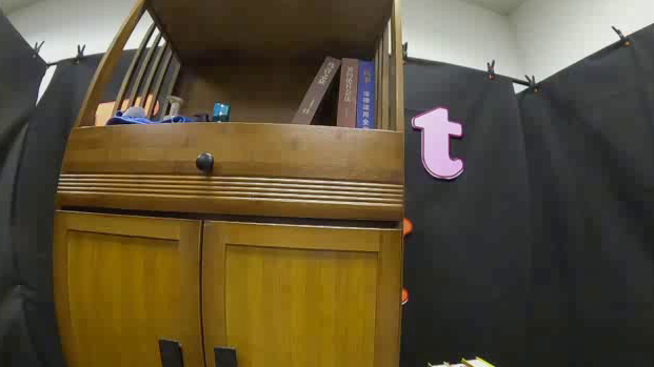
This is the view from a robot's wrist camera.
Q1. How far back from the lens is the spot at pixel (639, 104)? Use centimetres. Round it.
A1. 70

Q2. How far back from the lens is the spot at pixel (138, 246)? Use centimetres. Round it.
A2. 45

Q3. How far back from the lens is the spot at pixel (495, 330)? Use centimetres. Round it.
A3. 100

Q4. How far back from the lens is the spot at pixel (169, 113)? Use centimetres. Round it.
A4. 90

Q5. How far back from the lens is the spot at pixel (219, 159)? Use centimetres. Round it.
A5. 50

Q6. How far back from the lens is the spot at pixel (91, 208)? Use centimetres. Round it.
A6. 46

